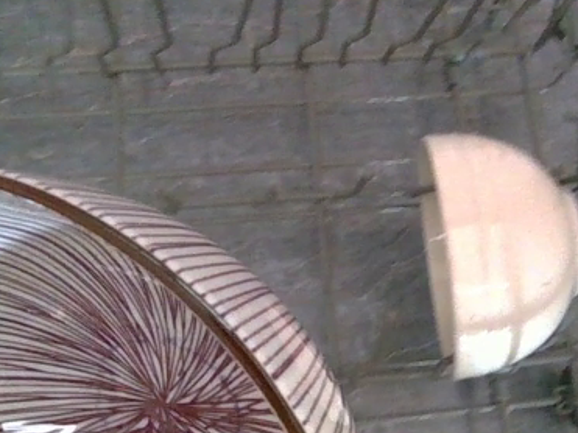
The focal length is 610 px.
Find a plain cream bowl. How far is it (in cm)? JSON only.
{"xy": [507, 248], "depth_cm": 23.9}
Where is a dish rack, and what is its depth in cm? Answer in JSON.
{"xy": [240, 67], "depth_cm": 39.4}
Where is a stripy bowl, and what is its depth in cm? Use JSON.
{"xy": [84, 380], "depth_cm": 12.5}
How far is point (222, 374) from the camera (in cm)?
11.6
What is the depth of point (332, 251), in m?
0.374
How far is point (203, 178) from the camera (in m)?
0.375
